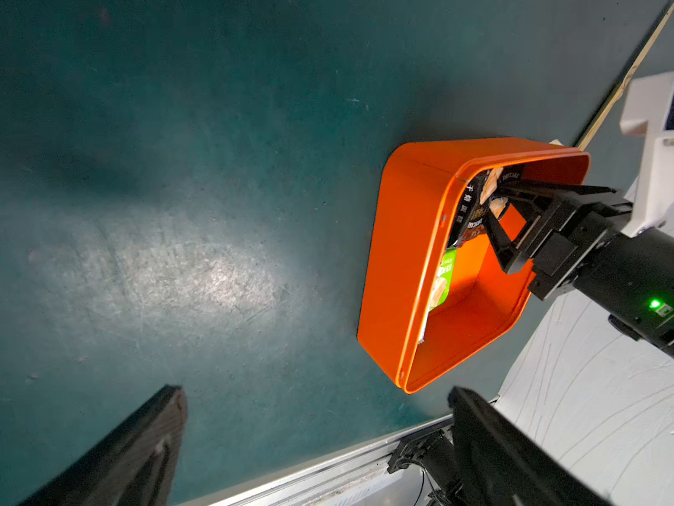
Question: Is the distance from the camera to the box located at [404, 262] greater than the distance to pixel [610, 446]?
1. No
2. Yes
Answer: 1.

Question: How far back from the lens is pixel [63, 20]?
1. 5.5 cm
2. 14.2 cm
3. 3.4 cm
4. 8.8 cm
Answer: 4.

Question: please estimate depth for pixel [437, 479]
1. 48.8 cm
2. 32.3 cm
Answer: 1.

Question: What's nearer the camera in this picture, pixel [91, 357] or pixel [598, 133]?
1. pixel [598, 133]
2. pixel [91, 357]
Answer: 2.

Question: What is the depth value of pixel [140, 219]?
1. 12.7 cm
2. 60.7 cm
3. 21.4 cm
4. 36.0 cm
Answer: 1.

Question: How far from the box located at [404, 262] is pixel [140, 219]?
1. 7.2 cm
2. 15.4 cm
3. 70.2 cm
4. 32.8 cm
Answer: 2.

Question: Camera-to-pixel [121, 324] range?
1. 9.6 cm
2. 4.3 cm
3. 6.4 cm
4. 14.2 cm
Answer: 4.

